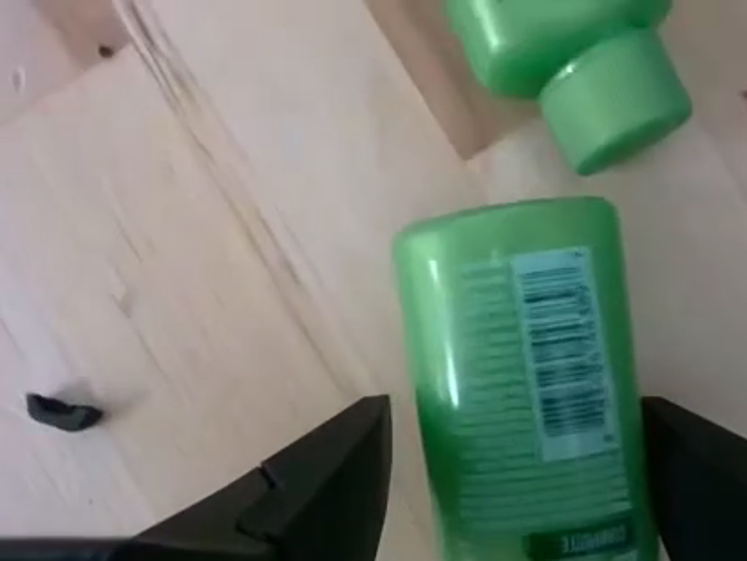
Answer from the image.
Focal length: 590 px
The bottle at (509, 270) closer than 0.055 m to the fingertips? Yes.
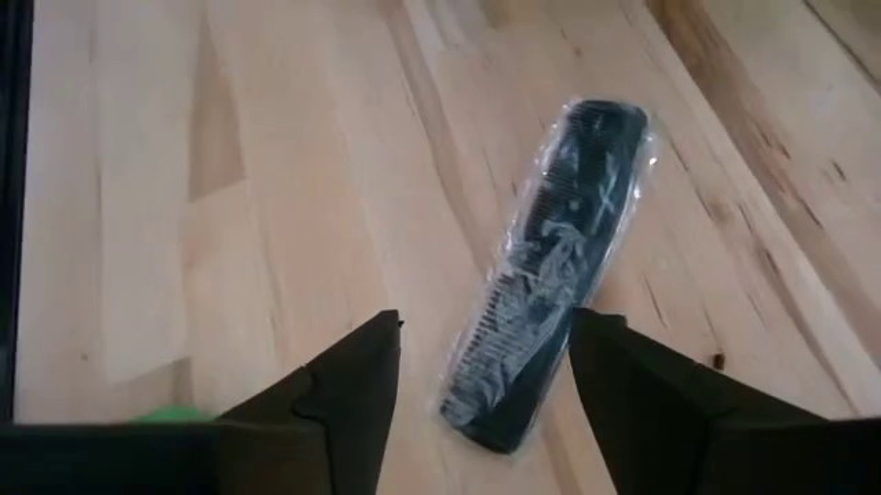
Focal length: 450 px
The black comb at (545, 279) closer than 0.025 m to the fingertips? No.
